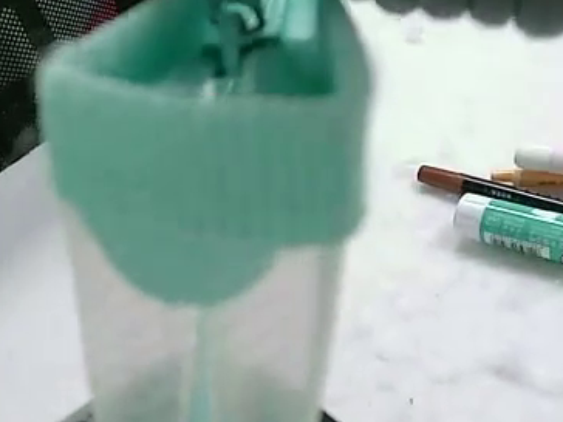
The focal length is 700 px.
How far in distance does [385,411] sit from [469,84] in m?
0.206

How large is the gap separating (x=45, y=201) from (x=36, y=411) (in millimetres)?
154

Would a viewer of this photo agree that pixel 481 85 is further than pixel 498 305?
Yes

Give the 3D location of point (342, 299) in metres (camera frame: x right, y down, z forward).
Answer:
(0.027, 0.039, 0.310)

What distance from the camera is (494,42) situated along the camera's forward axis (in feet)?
1.371

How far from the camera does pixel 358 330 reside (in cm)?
29.5

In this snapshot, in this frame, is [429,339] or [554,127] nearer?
[429,339]

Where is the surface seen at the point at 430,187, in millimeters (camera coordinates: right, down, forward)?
(72, -11, 347)

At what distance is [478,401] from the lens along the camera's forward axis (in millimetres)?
261

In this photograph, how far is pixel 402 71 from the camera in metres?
0.422

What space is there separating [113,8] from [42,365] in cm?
32.8

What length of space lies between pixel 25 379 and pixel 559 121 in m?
0.287

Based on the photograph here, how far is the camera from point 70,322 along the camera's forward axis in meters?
0.340

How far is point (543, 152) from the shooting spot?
32.0 centimetres

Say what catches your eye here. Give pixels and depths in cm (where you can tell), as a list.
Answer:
- clear pouch [198,319]
- brown pencil [475,184]: 33.2 cm
- glue stick [560,240]: 29.0 cm

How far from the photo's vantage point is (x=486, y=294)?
0.965ft

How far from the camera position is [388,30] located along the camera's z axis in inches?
18.02
